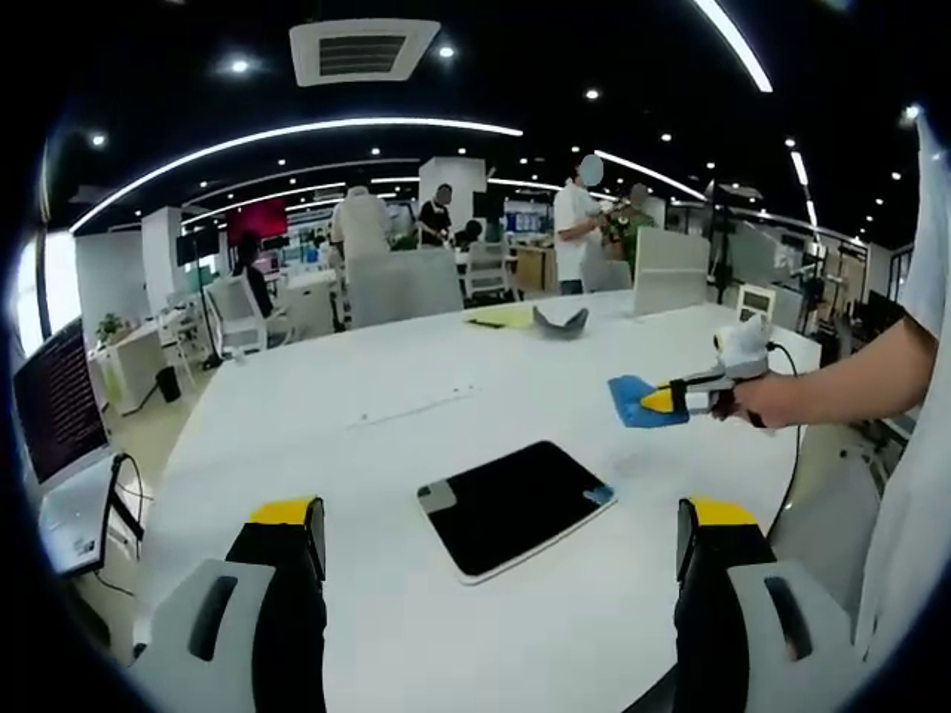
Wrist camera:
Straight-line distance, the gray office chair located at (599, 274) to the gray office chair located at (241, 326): 230.4 cm.
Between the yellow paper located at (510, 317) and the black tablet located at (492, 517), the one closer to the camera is the black tablet.
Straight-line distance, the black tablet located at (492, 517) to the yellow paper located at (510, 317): 87.3 cm.
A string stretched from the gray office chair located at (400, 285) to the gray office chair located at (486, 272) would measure 213.6 cm.
